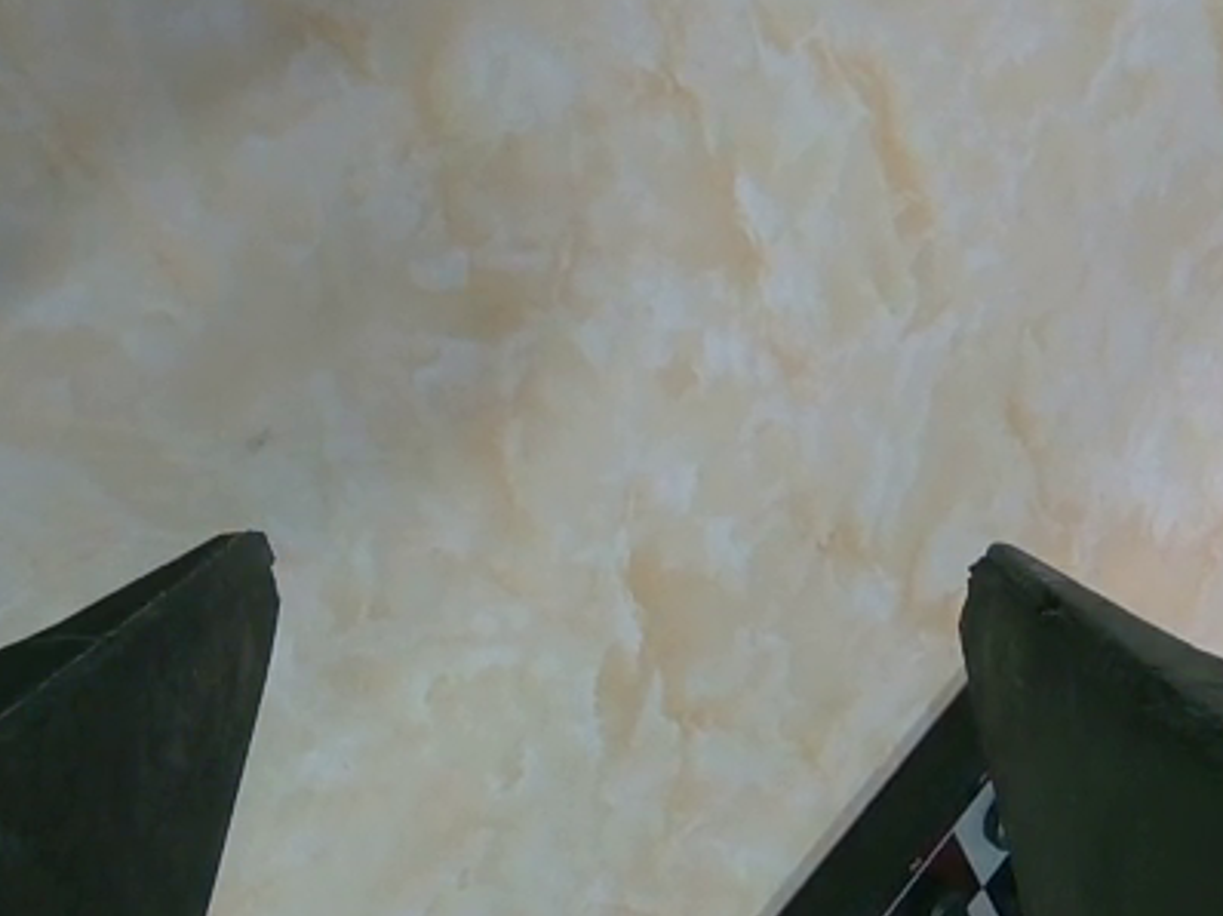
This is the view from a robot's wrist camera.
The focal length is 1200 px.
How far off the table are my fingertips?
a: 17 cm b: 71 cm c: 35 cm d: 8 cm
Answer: d
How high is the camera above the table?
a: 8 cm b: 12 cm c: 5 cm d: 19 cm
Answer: d
